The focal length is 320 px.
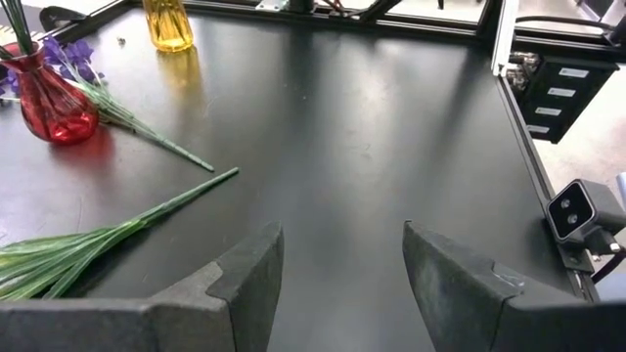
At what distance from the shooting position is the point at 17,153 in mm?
355

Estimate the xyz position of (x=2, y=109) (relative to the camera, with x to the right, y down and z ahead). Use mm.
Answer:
(-409, -91, 410)

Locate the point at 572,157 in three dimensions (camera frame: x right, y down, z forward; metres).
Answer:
(1.347, -0.110, 1.644)

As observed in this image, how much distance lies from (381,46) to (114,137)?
0.45 metres

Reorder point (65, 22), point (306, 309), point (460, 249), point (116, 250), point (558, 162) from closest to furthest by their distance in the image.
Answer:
point (460, 249)
point (306, 309)
point (116, 250)
point (65, 22)
point (558, 162)

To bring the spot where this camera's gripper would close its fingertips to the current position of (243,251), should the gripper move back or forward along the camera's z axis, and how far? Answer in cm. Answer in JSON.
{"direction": "back", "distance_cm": 3.1}

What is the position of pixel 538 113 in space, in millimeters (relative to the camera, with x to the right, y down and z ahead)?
(460, -135, 649)

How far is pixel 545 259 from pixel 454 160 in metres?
0.14

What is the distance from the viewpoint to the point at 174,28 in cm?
51.6

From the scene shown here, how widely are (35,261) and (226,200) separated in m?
0.15

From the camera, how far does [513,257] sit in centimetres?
28.5

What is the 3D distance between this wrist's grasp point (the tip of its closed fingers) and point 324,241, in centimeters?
18.4

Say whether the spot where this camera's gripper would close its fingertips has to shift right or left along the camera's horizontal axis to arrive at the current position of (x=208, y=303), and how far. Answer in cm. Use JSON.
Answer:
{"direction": "left", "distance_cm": 2.9}

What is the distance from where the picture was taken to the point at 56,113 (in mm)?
347

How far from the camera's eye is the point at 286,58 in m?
0.53

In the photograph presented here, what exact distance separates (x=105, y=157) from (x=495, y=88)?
21.45 inches

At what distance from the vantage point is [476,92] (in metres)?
0.48

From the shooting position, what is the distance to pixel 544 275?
0.899ft

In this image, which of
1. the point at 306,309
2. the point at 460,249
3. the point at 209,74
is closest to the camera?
the point at 460,249

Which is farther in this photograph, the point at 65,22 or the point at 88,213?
the point at 65,22

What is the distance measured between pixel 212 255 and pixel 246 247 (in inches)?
8.37

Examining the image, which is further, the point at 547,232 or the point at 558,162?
the point at 558,162

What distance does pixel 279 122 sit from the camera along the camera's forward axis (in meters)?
0.41

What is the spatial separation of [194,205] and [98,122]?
194 mm

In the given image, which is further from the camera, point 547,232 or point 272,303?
point 547,232

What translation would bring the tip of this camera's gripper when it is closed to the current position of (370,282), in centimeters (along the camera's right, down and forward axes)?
(3.5, 6.7, 15.5)

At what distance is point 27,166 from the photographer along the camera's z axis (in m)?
0.34
